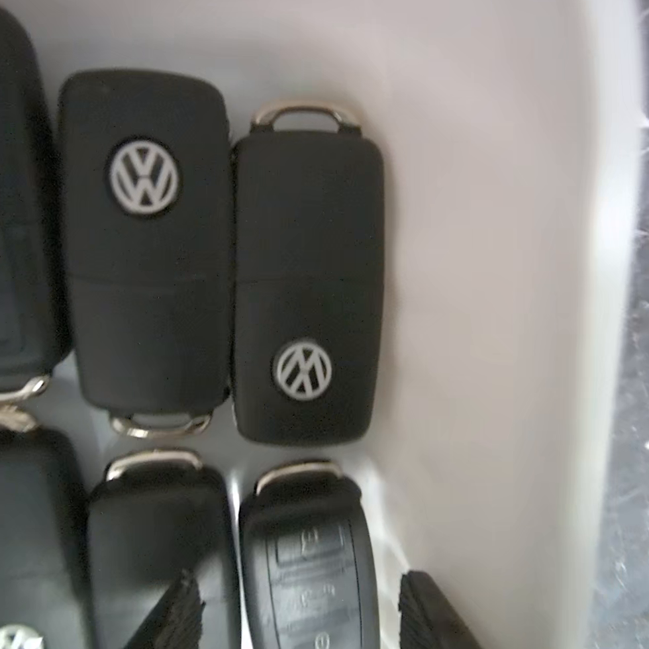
Operator: Which vertical edge of the frame is not the closest one to the dark fob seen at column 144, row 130, right or left?
Robot: right
Operator: If I tell someone standing where the camera is to look left of the car key seen at column 303, row 524 to find the dark fob, is that correct advice?
Robot: yes
Operator: If the photo is cropped starting at the upper edge, would the dark fob be removed before the car key seen at column 303, row 524?
Robot: yes
